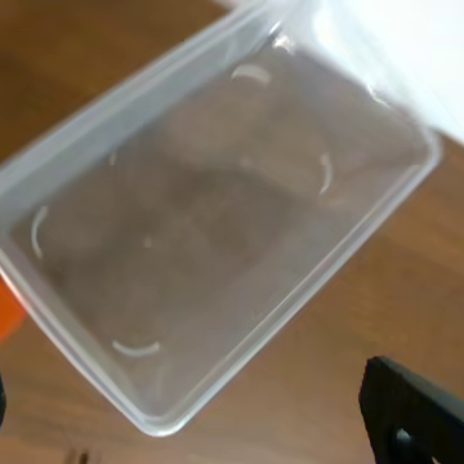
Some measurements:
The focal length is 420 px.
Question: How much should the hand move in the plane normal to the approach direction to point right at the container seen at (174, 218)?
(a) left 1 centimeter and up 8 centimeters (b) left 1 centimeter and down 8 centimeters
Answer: (b) left 1 centimeter and down 8 centimeters

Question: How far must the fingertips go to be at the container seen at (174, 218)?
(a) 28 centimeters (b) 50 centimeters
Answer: (a) 28 centimeters

